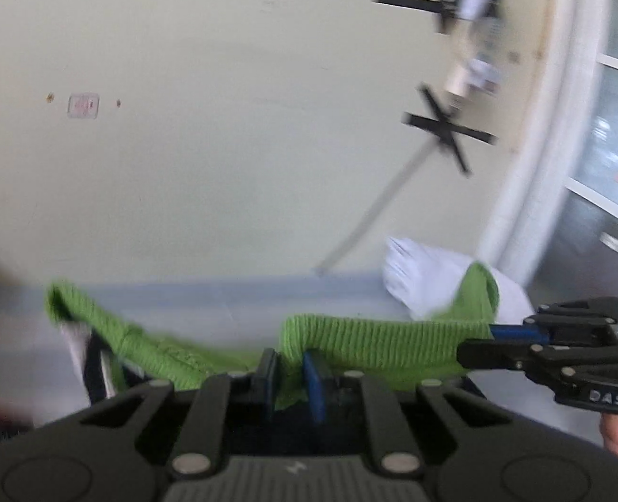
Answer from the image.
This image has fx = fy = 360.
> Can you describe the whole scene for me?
A black gripper reaches in from the bottom of the view toward a bright green ribbed fabric item, and another black gripper-like device comes in from the right. Behind them are a pale wall with black tape crossed on it, a bundled white cloth and what looks like a window with a white frame. Much of the picture is a little blurry.
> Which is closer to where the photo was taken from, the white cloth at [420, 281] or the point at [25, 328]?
the point at [25, 328]
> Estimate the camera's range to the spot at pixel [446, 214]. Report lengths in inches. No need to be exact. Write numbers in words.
twenty-four inches
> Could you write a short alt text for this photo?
A black gripper in front of a bright green knitted item, with a pale wall and a white cloth behind it.
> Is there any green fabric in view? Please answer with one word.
Yes
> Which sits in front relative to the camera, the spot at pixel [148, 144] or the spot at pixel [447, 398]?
the spot at pixel [447, 398]
